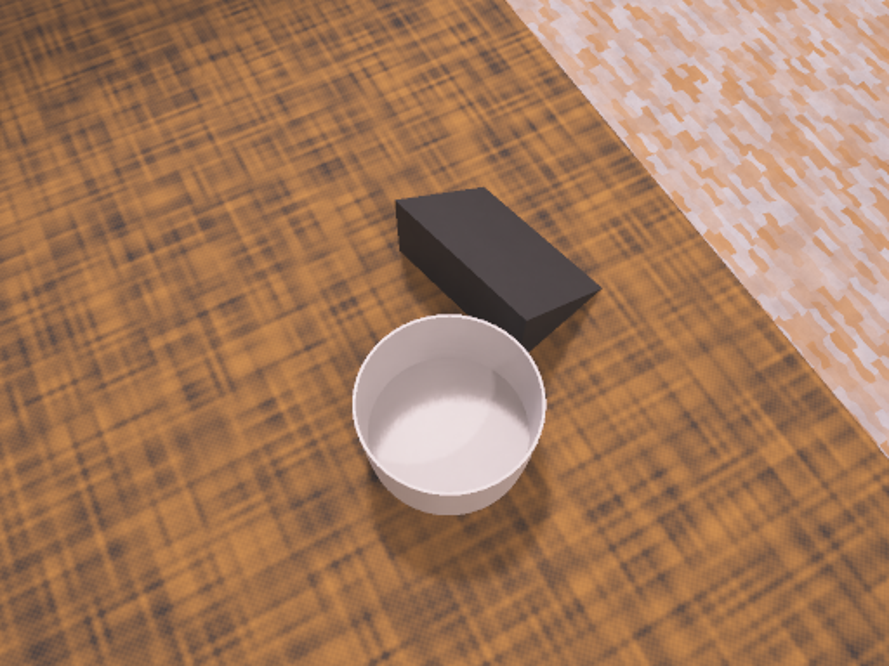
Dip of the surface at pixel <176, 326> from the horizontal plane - 0°
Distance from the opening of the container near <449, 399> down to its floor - 3.5 cm
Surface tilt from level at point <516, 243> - 36°
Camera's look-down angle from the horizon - 63°
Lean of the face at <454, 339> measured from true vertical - 3°
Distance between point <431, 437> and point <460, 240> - 8.5 cm
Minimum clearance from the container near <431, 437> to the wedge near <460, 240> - 0.9 cm
